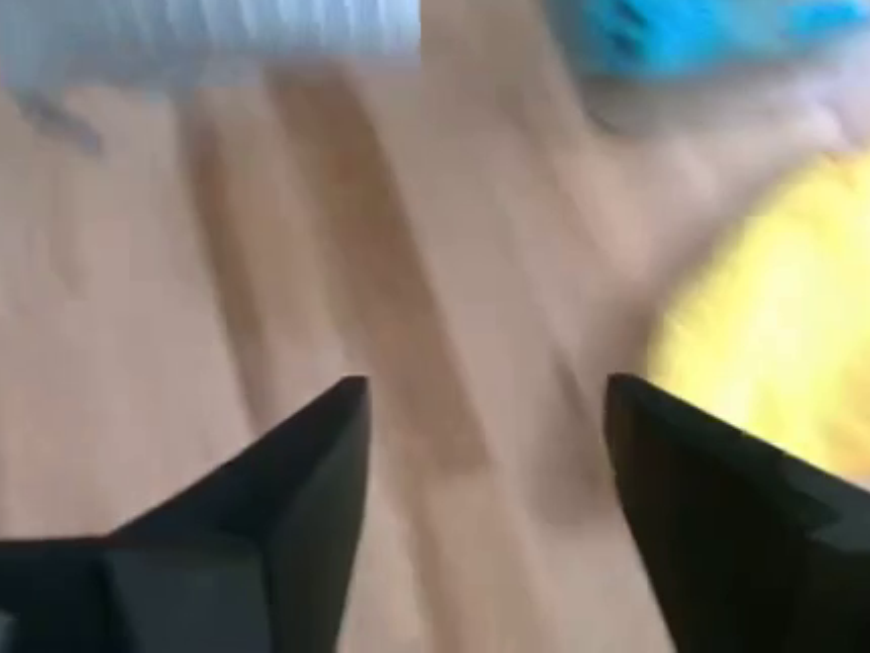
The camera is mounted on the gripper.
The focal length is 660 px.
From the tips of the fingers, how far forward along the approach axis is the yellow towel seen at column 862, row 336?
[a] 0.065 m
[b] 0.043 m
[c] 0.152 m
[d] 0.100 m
c
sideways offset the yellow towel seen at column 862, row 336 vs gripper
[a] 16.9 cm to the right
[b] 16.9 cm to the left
a
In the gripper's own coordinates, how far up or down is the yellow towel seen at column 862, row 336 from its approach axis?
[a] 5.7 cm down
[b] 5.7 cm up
a
